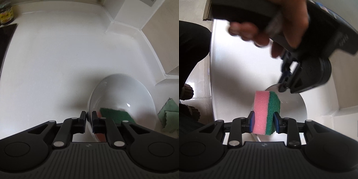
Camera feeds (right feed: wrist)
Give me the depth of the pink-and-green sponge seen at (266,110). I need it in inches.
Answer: 4.9 in
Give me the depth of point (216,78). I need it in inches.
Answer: 9.0 in
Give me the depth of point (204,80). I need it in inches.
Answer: 37.0 in
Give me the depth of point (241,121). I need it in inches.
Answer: 3.7 in
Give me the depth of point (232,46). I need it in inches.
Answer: 10.7 in
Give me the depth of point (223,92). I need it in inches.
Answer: 9.2 in
